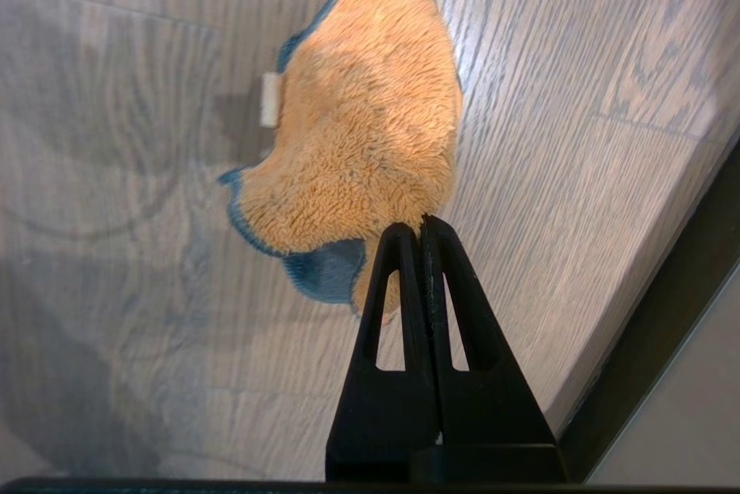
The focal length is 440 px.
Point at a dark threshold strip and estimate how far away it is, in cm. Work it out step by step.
Position in the image: (702, 274)
Endpoints: (679, 236), (734, 269)
Apparent span = √((734 - 679)² + (269 - 236)²) = 64 px
Real span ≈ 5.1 cm
Distance from the camera = focal length × real span / apparent span = 440 × 5.1 / 64 = 35.1 cm
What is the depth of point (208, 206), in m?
0.32
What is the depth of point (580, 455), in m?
0.44
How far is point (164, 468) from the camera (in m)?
0.44
